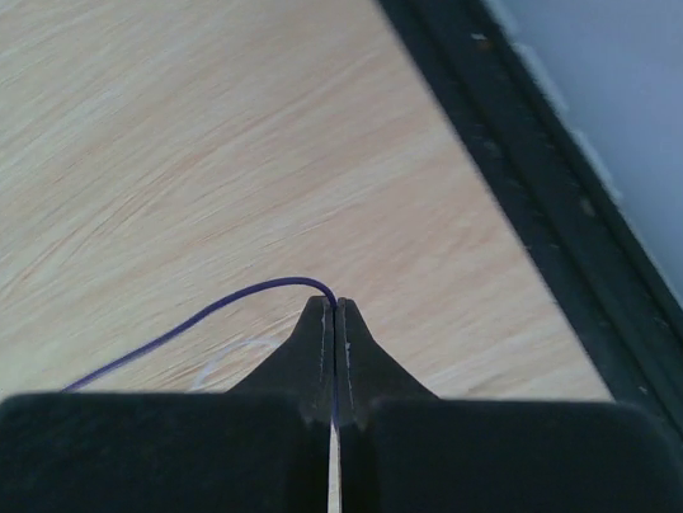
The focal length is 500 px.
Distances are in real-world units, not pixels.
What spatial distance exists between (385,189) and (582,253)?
12.7cm

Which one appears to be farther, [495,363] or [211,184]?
[211,184]

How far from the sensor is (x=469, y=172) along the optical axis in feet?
0.979

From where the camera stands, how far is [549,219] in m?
0.303

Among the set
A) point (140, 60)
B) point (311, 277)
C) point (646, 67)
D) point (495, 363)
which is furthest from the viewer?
point (140, 60)

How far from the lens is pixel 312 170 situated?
0.315 m

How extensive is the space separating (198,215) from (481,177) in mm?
182

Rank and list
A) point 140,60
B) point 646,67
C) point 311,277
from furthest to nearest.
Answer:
point 140,60
point 311,277
point 646,67

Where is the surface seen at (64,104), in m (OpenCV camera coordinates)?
(-0.194, -0.106, 0.347)

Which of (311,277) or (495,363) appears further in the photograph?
(311,277)

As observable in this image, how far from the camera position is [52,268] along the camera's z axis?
1.133ft

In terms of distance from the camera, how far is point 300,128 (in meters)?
0.318

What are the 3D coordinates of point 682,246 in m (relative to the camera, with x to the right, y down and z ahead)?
(0.197, -0.006, 0.282)

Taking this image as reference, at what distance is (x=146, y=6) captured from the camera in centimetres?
33.9

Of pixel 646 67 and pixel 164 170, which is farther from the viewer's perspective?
pixel 164 170

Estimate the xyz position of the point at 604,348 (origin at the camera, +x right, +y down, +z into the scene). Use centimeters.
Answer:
(15.6, 5.4, 29.1)

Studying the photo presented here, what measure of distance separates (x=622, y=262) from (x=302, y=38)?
25.0cm

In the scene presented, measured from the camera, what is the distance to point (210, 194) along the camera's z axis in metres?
0.327

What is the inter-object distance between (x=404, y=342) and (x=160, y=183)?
19.1 centimetres

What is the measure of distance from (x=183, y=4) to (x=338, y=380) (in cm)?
33.1

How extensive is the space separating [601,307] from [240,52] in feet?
0.915

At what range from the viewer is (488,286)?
0.295 meters

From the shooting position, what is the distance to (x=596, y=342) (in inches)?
11.47
